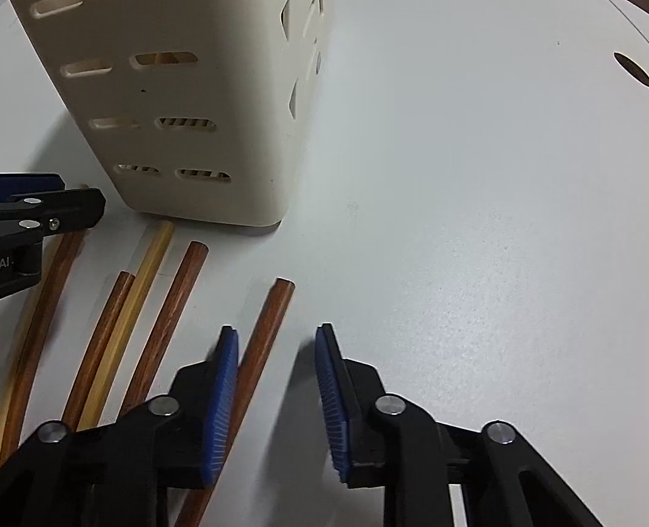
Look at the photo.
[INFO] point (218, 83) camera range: 0.084 meters
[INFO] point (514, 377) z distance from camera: 0.124 meters
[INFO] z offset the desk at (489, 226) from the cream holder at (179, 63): 0.076 meters
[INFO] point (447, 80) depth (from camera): 0.202 meters
